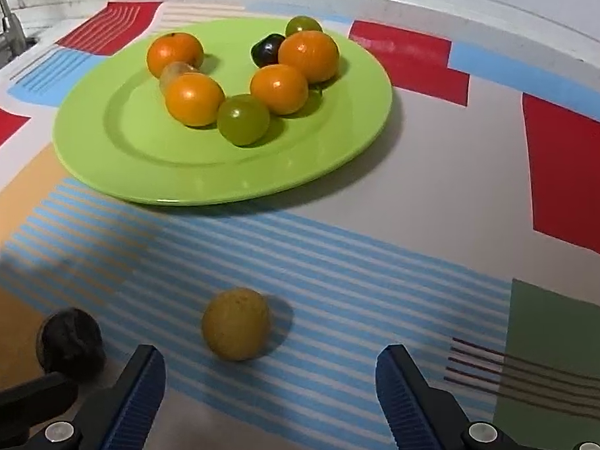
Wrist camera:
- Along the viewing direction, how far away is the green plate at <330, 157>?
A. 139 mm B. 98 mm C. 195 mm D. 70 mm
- C
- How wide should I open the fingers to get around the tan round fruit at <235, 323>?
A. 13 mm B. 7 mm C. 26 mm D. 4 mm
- C
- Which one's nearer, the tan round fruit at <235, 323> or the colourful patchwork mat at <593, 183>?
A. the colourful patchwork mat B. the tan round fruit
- B
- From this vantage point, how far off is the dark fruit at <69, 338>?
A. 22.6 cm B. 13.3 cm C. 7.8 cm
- B
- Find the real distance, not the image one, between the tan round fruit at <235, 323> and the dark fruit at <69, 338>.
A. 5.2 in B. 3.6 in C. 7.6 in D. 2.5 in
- D
